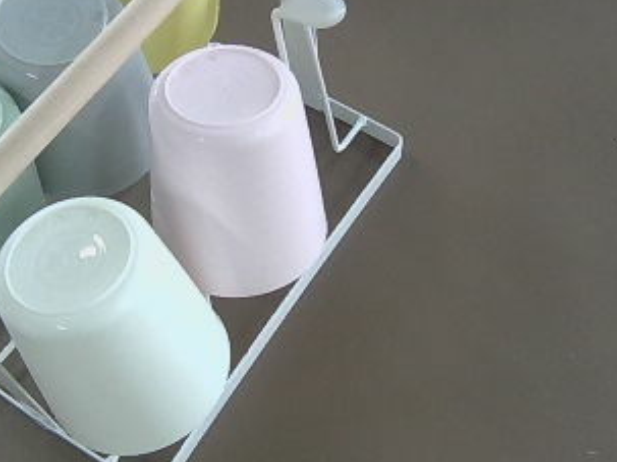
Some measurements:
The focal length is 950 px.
(1) For the spot at <489, 5> and the spot at <387, 381>, whose distance to the camera is larger?
Solution: The spot at <489, 5> sits farther back.
(2) For the spot at <349, 58> and the spot at <516, 316>, whose distance to the camera is larger?
Solution: The spot at <349, 58> sits farther back.
(3) For the spot at <243, 403> and the spot at <603, 13>, whose distance to the camera is larger?
Solution: The spot at <603, 13> sits farther back.
(4) Quick one: depth of the spot at <284, 119> in centimeters?
Solution: Roughly 34.9 cm.
(5) what is distance between the spot at <284, 119> and the spot at <243, 403>
Use centimeters.
Solution: approx 17.0 cm
